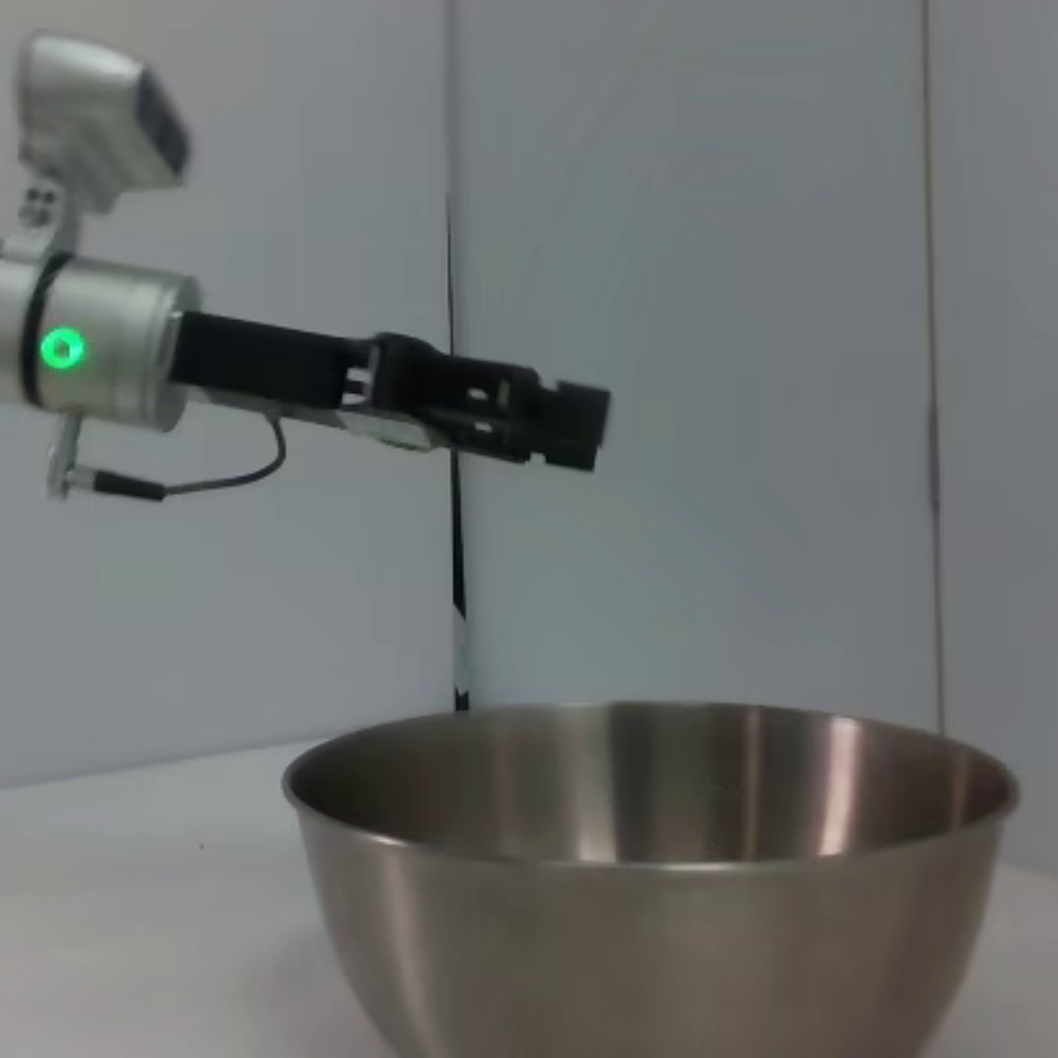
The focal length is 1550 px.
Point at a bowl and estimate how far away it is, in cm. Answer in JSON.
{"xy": [637, 879], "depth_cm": 40.3}
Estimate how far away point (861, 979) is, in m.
0.410
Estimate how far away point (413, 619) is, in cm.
101.6
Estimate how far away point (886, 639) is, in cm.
74.0
